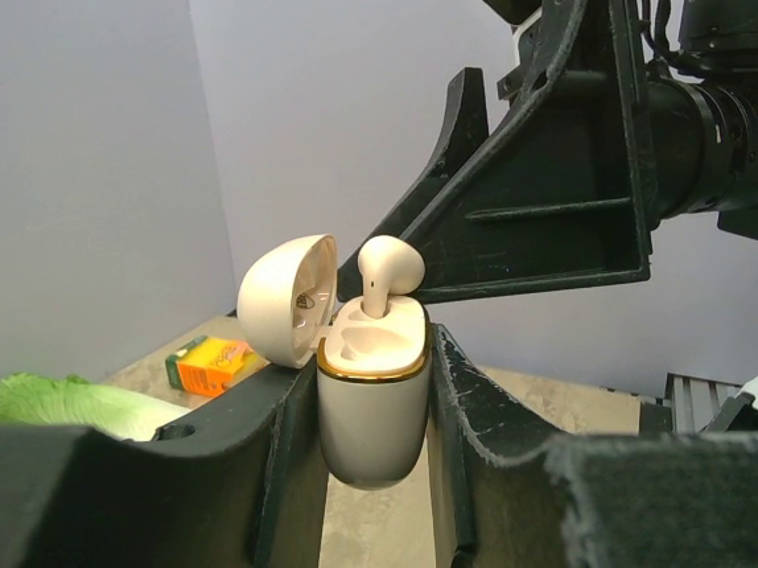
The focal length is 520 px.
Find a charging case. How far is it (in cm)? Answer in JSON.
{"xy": [373, 362], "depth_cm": 11.0}
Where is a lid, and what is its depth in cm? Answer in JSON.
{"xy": [288, 289], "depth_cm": 10.5}
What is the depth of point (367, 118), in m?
0.739
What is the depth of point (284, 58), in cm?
76.5
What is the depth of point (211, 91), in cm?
84.1
